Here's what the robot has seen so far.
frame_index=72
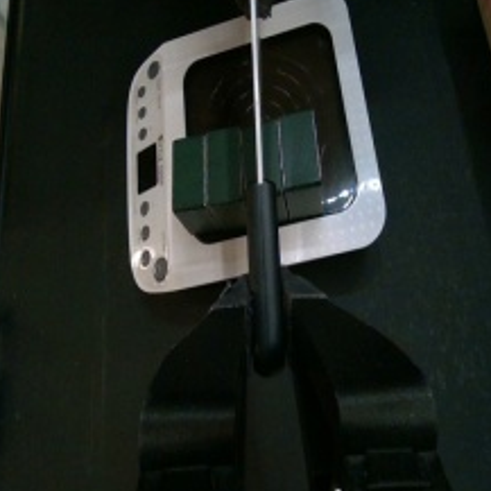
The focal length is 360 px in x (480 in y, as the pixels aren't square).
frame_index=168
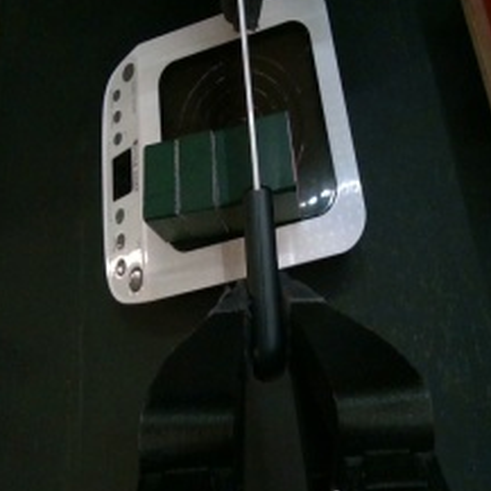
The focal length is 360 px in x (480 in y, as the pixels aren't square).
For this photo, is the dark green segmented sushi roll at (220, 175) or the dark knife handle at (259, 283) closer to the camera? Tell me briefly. That's the dark knife handle.
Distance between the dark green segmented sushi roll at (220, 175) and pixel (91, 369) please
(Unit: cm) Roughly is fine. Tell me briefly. The distance is about 16cm.
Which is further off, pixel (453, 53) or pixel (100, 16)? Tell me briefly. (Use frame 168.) That would be pixel (100, 16).
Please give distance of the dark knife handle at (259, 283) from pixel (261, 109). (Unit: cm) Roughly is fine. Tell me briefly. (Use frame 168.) Straight line: 15cm.
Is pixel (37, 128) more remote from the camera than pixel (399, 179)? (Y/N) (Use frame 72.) Y
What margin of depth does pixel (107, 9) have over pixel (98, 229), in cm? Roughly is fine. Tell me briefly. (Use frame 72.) Around 6cm, I think.
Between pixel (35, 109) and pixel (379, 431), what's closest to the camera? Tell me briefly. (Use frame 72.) The closer one is pixel (379, 431).
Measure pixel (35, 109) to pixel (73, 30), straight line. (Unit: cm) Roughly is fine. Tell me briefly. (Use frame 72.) About 7cm apart.
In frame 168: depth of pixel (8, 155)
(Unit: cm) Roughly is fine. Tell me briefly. Somewhere near 33cm.
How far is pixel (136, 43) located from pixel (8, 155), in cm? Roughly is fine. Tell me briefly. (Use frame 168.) Around 14cm.
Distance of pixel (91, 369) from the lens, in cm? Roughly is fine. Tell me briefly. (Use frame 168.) Pixel (91, 369) sits about 27cm away.
